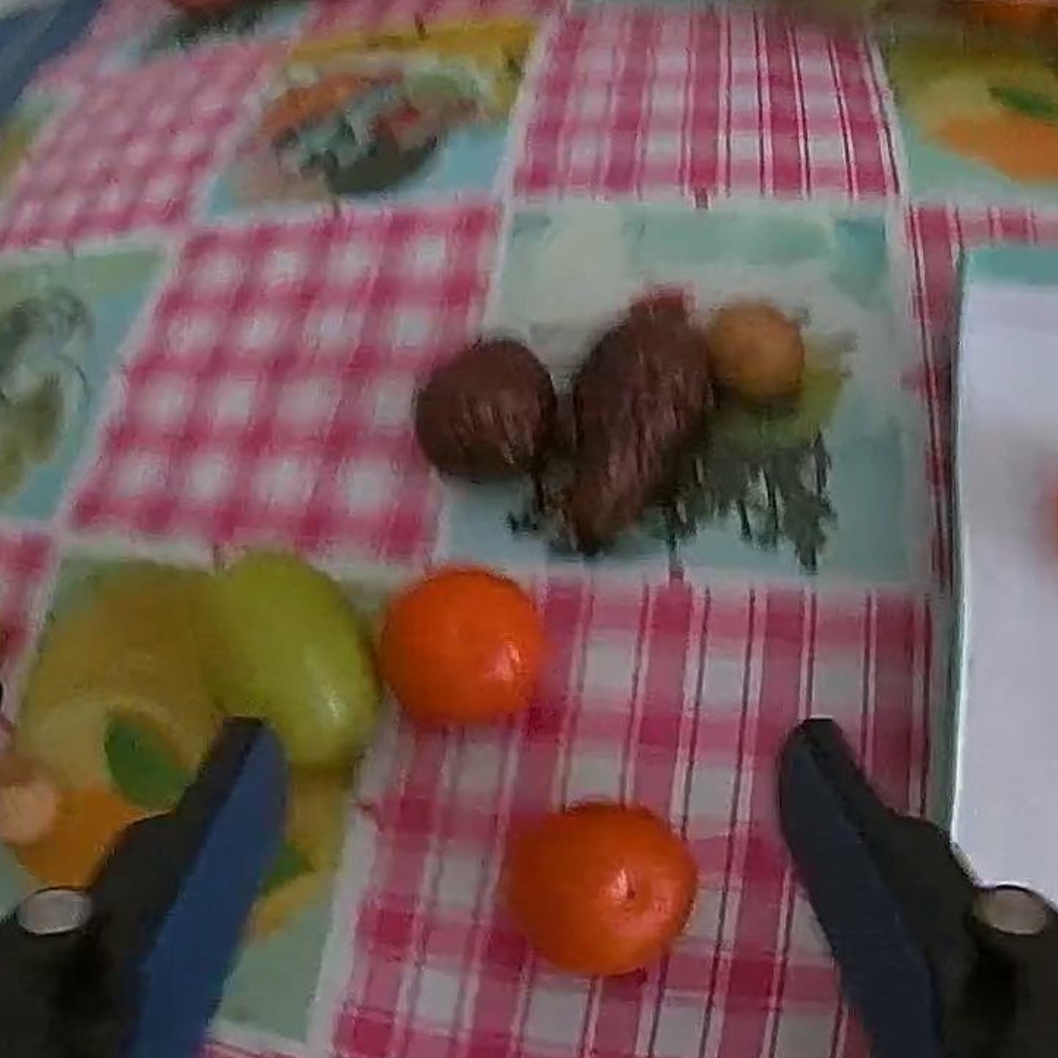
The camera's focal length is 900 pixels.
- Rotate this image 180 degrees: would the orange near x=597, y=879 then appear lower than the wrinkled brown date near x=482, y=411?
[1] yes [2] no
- 2
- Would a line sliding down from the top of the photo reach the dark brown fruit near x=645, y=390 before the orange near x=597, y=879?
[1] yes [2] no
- 1
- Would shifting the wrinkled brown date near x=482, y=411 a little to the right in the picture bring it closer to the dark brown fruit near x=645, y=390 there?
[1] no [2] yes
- 2
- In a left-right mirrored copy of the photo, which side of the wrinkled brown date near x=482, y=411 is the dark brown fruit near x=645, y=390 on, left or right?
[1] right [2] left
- 2
